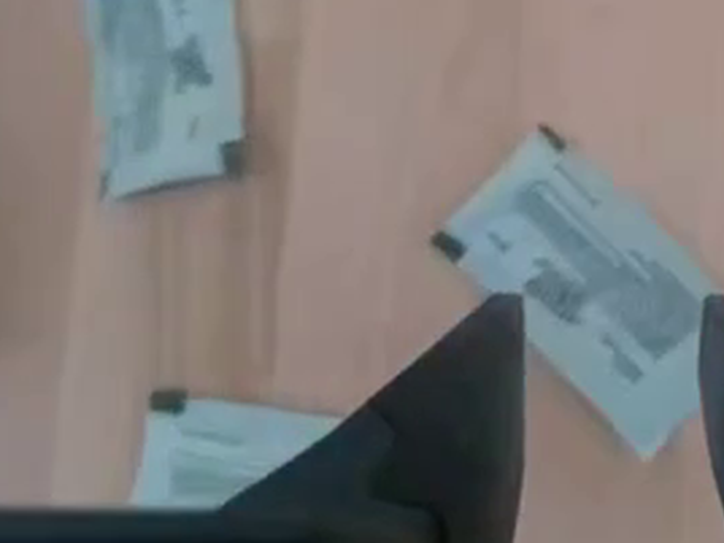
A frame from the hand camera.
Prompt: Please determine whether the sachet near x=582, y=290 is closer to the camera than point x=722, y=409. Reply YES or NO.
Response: NO

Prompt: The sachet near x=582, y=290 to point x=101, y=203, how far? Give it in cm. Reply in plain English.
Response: The estimated distance from point x=101, y=203 to the sachet near x=582, y=290 is 10.4 cm.

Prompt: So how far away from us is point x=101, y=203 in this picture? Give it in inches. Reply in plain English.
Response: The camera is separated from point x=101, y=203 by 7.8 in.

